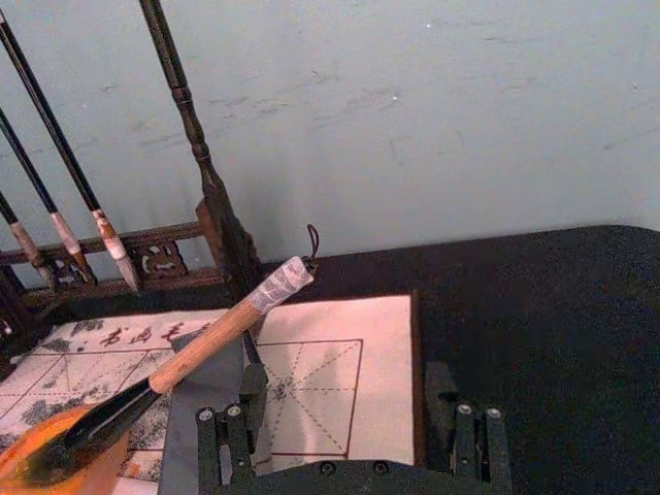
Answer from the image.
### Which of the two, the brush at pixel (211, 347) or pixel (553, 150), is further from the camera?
Pixel (553, 150) is deeper.

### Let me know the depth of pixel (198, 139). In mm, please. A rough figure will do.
It's about 295 millimetres away.

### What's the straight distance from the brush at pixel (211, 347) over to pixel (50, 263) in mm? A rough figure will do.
Best guess: 251 millimetres.

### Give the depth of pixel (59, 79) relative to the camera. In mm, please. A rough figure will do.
It's 408 millimetres away.

